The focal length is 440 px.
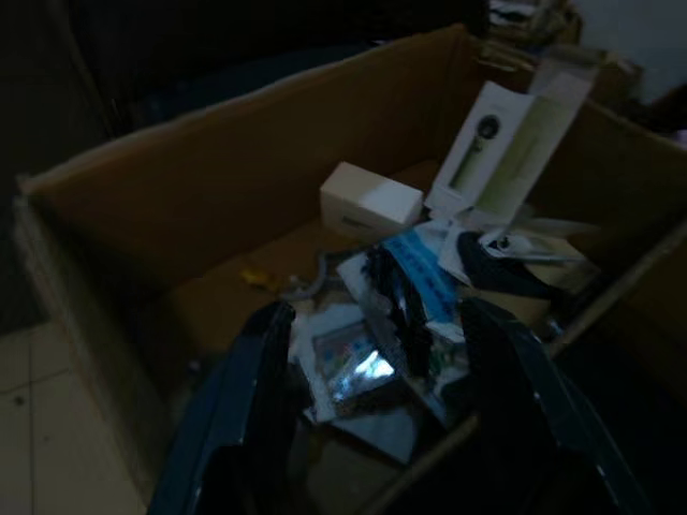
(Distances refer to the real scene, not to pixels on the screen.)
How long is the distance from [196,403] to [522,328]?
0.210 feet

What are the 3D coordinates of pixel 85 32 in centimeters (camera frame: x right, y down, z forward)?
(-20.7, -17.7, 34.6)

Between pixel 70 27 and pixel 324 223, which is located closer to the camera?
pixel 70 27

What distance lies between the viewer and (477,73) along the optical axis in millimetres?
433

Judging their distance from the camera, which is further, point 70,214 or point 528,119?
point 528,119

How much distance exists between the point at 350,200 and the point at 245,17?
0.595 feet

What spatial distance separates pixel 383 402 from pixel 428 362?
46 mm

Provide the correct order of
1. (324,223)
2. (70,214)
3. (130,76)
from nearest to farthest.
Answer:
(70,214), (130,76), (324,223)

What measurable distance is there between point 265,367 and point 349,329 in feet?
0.937

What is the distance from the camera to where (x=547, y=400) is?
0.239 ft

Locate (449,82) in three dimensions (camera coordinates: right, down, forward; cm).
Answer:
(10.5, -18.0, 45.2)

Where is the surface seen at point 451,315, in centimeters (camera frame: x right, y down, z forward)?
(8.5, 4.9, 35.9)

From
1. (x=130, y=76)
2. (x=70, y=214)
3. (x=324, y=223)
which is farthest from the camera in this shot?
(x=324, y=223)

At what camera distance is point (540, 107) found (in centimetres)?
38.0

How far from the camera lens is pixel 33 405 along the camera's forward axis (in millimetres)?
754

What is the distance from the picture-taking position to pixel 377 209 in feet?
1.296

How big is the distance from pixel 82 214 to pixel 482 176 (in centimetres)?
33.4

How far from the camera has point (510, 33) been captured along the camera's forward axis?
0.972 m

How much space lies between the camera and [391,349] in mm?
342

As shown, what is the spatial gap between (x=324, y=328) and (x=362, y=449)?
3.85 inches

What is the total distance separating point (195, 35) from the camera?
1.219 ft

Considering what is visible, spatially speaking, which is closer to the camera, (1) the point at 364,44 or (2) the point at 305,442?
(2) the point at 305,442

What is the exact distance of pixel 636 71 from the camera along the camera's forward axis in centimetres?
90.0
